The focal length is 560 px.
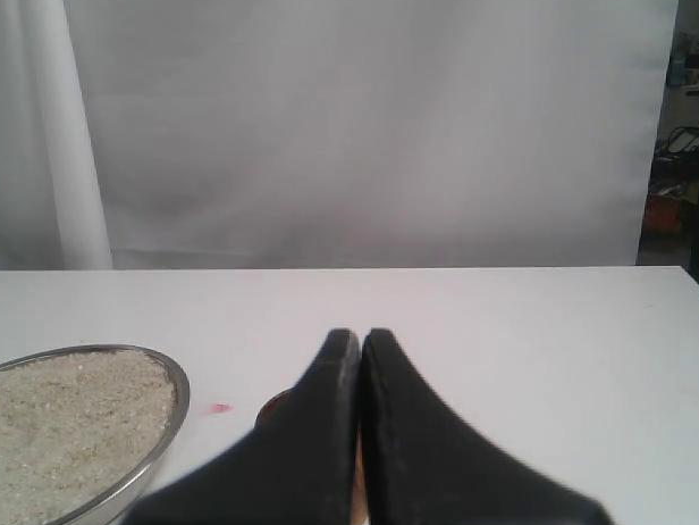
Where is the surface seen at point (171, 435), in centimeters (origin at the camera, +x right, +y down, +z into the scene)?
(-12.7, 12.3, 40.7)

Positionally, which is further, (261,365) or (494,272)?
(494,272)

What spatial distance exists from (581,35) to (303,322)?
0.474 metres

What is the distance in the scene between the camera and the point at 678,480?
378 millimetres

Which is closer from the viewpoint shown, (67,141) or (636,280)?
(636,280)

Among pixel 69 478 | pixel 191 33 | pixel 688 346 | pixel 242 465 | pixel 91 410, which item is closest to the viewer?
pixel 242 465

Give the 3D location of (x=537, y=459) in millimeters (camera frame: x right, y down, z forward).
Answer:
(133, 139, 403)

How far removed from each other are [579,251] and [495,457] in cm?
75.6

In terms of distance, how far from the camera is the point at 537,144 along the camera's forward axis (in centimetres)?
72.2

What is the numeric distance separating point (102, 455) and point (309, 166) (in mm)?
500

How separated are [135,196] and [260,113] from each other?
0.250 meters

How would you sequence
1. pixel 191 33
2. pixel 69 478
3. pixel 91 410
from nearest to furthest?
pixel 69 478 < pixel 91 410 < pixel 191 33

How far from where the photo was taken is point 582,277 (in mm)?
672

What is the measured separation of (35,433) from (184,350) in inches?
6.72

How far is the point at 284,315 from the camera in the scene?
62.8 cm

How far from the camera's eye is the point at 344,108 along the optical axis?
0.760 meters

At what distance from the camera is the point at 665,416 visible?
1.432 feet

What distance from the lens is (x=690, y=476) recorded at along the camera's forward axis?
1.248ft

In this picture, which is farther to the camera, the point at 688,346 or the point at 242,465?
the point at 688,346

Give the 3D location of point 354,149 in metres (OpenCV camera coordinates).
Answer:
(0.007, -0.158, 0.778)

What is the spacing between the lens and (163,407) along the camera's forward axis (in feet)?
1.452

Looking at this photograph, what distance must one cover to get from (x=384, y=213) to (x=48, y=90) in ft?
1.590

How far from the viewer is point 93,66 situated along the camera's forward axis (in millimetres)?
800
